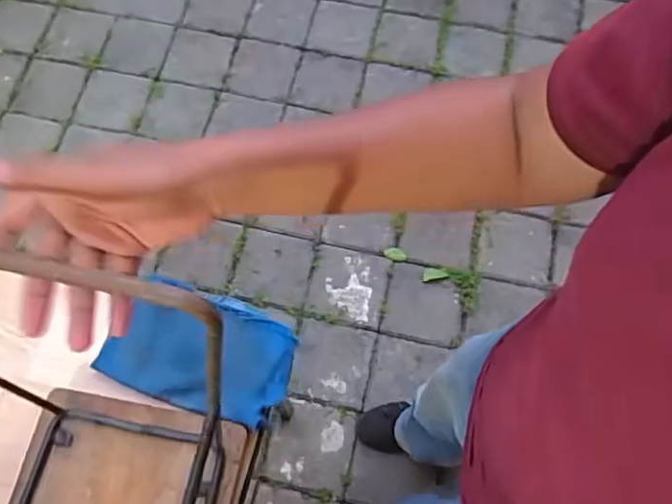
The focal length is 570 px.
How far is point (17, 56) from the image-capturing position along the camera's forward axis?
6.325 ft

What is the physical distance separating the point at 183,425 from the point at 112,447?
88 millimetres

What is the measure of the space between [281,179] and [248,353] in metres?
0.414

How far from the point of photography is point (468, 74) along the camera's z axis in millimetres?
1904

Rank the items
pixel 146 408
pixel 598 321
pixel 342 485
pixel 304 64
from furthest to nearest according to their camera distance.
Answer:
1. pixel 304 64
2. pixel 342 485
3. pixel 146 408
4. pixel 598 321

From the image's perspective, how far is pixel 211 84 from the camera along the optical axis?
189.0cm

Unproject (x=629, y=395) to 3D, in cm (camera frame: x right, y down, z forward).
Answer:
(13.7, 6.7, 27.2)

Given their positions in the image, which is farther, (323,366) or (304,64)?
(304,64)

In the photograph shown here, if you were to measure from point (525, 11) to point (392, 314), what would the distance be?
1169mm

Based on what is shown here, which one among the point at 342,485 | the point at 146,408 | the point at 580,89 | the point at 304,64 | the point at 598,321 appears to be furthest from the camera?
the point at 304,64

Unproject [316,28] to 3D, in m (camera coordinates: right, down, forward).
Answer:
(-0.066, -0.757, 1.947)

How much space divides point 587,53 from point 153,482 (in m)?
0.624

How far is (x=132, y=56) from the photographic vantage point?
1938 mm

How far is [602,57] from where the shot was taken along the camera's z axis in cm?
32.9

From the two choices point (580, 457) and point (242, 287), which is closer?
point (580, 457)

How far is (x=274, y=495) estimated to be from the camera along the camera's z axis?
140.4 cm

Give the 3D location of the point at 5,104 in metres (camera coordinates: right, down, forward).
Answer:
(-1.121, -0.500, 1.932)

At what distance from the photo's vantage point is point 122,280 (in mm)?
259

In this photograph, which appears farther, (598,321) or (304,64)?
(304,64)

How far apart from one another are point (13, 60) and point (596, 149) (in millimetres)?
2085

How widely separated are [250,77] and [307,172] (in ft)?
5.216

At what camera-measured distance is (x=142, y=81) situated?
6.094 feet

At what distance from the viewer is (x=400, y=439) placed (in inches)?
54.27
